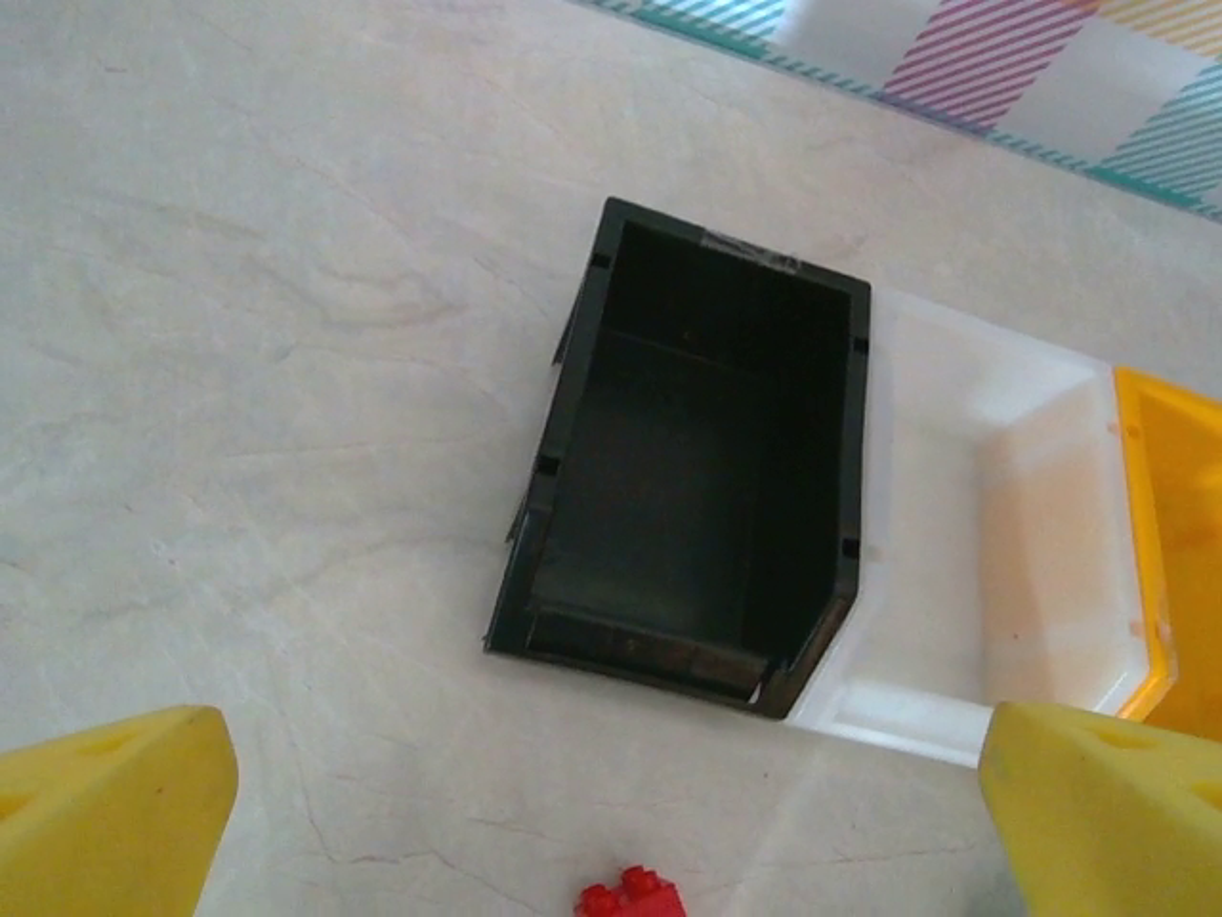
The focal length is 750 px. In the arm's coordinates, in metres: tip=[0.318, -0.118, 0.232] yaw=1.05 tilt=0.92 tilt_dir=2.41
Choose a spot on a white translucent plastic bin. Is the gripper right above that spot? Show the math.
White translucent plastic bin: at (999, 593)
Where the gripper would land: (450, 790)
Gap right in the picture ≈ 0.249 m
Gap up in the picture ≈ 0.084 m
Picture right, in the arm's axes = (cos(yaw), sin(yaw)) = (cos(1.05), sin(1.05)) = (0.498, 0.867)
Picture up, in the arm's axes = (-sin(yaw), cos(yaw)) = (-0.867, 0.498)
Move = gap right * picture right + gap up * picture up = 0.249 * (0.498, 0.867) + 0.084 * (-0.867, 0.498) = (0.051, 0.258) m
Target = tip + move = (0.318, -0.118) + (0.051, 0.258) = (0.369, 0.140) m
Length of the move = sqrt(0.051^2 + 0.258^2) = 0.263 m
Lined up (within 0.02 m)? 0.263 >= 0.02, so no
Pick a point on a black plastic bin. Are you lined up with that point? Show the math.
Black plastic bin: at (684, 535)
Where the gripper would land: (450, 790)
Gap right in the picture ≈ 0.095 m
Gap up in the picture ≈ 0.105 m
Picture right, in the arm's axes = (cos(yaw), sin(yaw)) = (cos(1.05), sin(1.05)) = (0.498, 0.867)
Picture up, in the arm's axes = (-sin(yaw), cos(yaw)) = (-0.867, 0.498)
Move = gap right * picture right + gap up * picture up = 0.095 * (0.498, 0.867) + 0.105 * (-0.867, 0.498) = (-0.044, 0.135) m
Target = tip + move = (0.318, -0.118) + (-0.044, 0.135) = (0.274, 0.017) m
Length of the move = sqrt((-0.044)^2 + 0.135^2) = 0.142 m
Lined up (within 0.02 m)? 0.142 >= 0.02, so no
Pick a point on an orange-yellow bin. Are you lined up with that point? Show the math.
Orange-yellow bin: at (1173, 425)
Where the gripper would land: (450, 790)
Gap right in the picture ≈ 0.322 m
Gap up in the picture ≈ 0.157 m
Picture right, in the arm's axes = (cos(yaw), sin(yaw)) = (cos(1.05), sin(1.05)) = (0.498, 0.867)
Picture up, in the arm's axes = (-sin(yaw), cos(yaw)) = (-0.867, 0.498)
Move = gap right * picture right + gap up * picture up = 0.322 * (0.498, 0.867) + 0.157 * (-0.867, 0.498) = (0.024, 0.357) m
Target = tip + move = (0.318, -0.118) + (0.024, 0.357) = (0.342, 0.239) m
Length of the move = sqrt(0.024^2 + 0.357^2) = 0.358 m
Lined up (within 0.02 m)? 0.358 >= 0.02, so no
